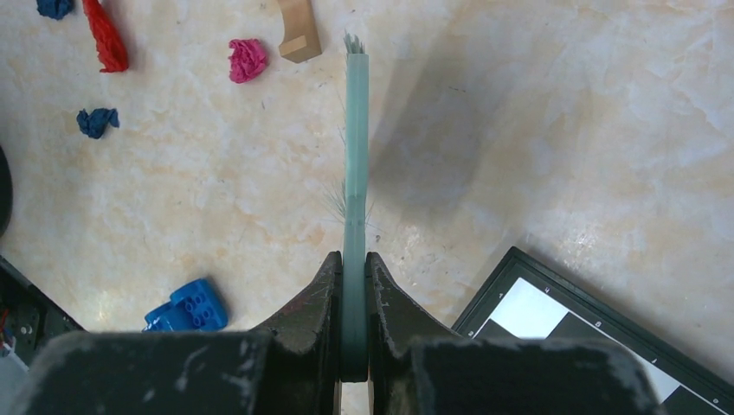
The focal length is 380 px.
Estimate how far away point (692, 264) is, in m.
0.227
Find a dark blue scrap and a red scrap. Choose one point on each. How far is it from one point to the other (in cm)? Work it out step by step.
Dark blue scrap: pixel (93, 121), depth ≈ 40.4 cm
Red scrap: pixel (111, 47), depth ≈ 37.4 cm
Gap across the image ≈ 7.9 cm
Depth gap = 40.4 − 37.4 = 3.0 cm
Total distance = √(gap across the image² + depth gap²) = √(7.9² + 3.0²) = 8.5 cm
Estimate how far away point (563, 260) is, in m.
0.255
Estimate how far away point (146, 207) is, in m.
0.406
